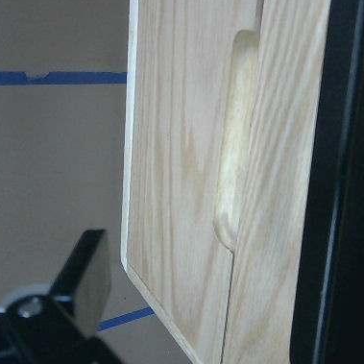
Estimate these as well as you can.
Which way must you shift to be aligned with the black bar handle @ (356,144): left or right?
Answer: Hmm, right.
